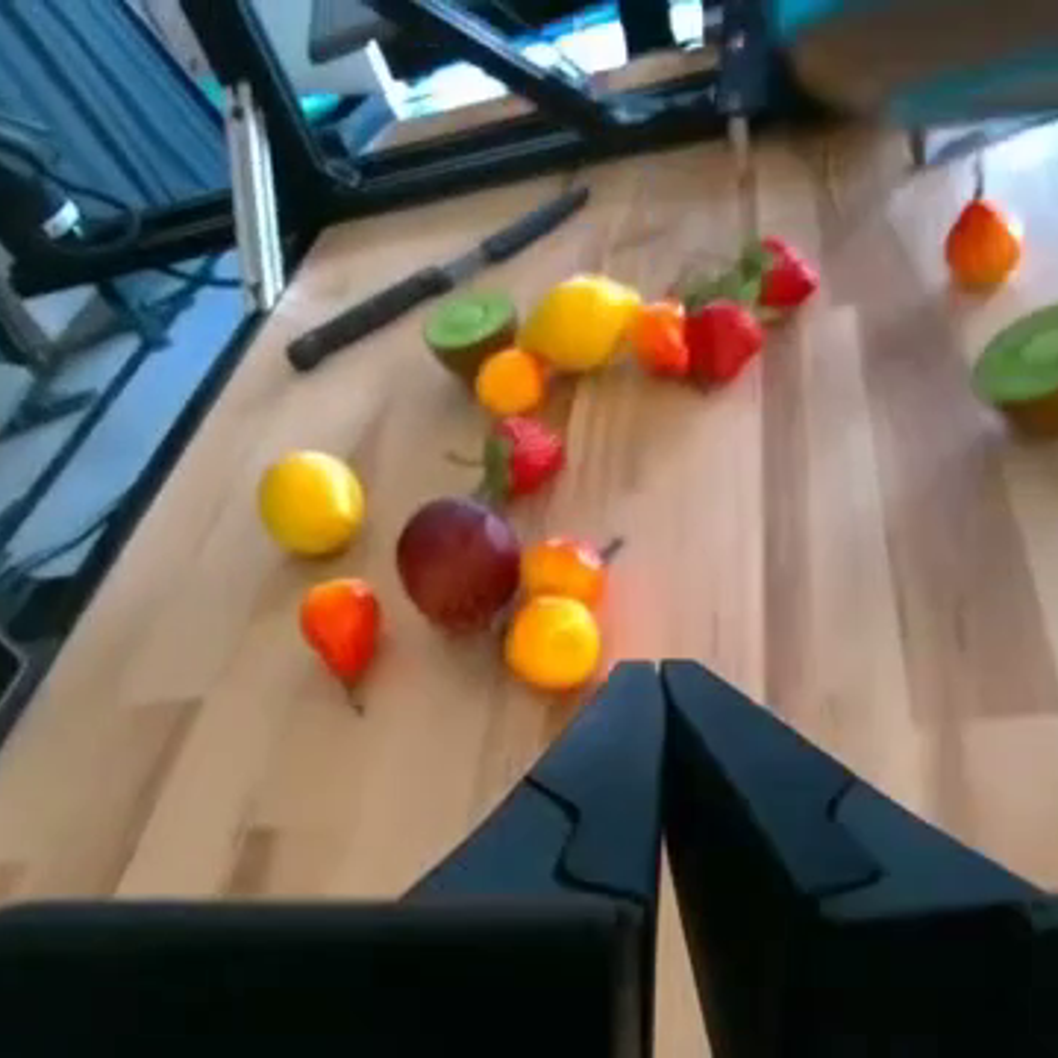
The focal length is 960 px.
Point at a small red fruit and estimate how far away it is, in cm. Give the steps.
Pixel: (342, 603)
Edge pixels: (339, 580), (339, 677)
Apparent span = 677 - 580 = 97 px
True span ≈ 3.6 cm
Depth = focal length · true span / apparent span = 960 · 3.6 / 97 = 35.6 cm
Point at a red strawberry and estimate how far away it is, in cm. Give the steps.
Pixel: (721, 327)
Edge pixels: (718, 300), (730, 376)
Apparent span = √((730 - 718)² + (376 - 300)²) = 77 px
True span ≈ 3.4 cm
Depth = focal length · true span / apparent span = 960 · 3.4 / 77 = 42.4 cm
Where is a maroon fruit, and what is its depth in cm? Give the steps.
Pixel: (459, 553)
Edge pixels: (415, 603), (501, 518)
Apparent span = √((501 - 415)² + (603 - 518)²) = 121 px
True span ≈ 4.3 cm
Depth = focal length · true span / apparent span = 960 · 4.3 / 121 = 34.1 cm
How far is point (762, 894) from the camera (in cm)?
6.7
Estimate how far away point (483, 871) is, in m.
0.060
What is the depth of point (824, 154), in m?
0.552
